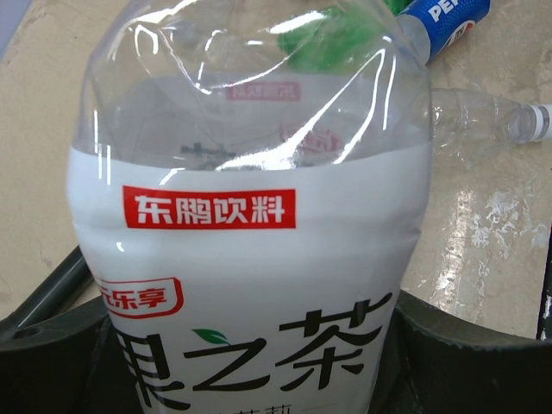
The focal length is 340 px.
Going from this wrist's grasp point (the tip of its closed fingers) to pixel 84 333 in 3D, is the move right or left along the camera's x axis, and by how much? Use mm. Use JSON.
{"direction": "left", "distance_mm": 36}

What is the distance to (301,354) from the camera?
0.07 metres

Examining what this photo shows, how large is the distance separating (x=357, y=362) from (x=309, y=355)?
1.2cm

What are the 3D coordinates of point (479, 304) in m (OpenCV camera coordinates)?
(0.162, 0.077, 0.271)

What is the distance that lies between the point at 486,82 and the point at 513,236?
152mm

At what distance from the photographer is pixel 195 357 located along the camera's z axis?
0.217 feet

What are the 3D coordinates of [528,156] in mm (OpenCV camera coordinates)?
(219, -47, 295)

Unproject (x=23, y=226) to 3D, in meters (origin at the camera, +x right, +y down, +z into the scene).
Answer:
(-0.302, 0.020, 0.389)

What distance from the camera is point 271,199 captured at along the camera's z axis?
5.3 centimetres

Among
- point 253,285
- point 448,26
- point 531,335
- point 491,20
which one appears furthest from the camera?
point 491,20

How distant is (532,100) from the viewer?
0.31m

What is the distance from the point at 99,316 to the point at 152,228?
0.05 metres

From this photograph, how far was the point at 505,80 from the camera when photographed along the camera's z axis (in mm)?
318

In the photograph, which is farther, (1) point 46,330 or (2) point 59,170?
(2) point 59,170

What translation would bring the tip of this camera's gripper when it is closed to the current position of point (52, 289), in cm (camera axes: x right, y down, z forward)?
(-21.3, 5.2, 17.3)

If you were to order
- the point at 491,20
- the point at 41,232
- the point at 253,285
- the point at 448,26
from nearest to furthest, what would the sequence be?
the point at 253,285 < the point at 448,26 < the point at 491,20 < the point at 41,232

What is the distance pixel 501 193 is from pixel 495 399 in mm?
290

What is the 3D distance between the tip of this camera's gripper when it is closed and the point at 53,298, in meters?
0.28

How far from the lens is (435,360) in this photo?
0.06m

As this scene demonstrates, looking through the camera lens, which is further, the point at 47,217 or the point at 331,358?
the point at 47,217

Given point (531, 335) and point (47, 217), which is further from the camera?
point (47, 217)

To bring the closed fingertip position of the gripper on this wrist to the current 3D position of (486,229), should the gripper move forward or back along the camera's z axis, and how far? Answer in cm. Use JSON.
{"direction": "forward", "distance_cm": 13.8}

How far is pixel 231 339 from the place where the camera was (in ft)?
0.21

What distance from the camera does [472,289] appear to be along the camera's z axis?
275 millimetres

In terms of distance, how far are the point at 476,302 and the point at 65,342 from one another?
293mm

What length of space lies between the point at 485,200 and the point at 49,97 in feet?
1.72

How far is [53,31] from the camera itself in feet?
1.55
